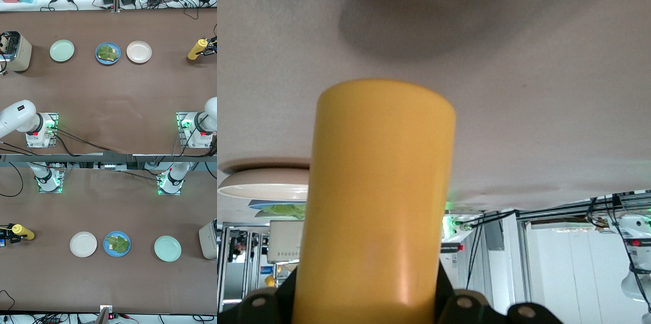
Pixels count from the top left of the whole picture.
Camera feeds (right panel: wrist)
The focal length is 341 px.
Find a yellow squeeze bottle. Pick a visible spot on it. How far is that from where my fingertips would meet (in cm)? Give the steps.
Where the fingertips would meet: pixel (373, 272), depth: about 16.4 cm
Yellow squeeze bottle: pixel (377, 217), depth: about 11.1 cm
Forward = object depth - fingertip depth = 11.1 - 16.4 = -5.3 cm
Right of the fingertips: about 0.4 cm
Down from the fingertips: about -3.7 cm
Total distance = sqrt(forward^2 + right^2 + down^2) = sqrt((-5.3)^2 + 0.4^2 + (-3.7)^2) = 6.5 cm
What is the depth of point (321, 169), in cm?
12.1
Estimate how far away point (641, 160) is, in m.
0.457
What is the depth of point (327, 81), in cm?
20.8
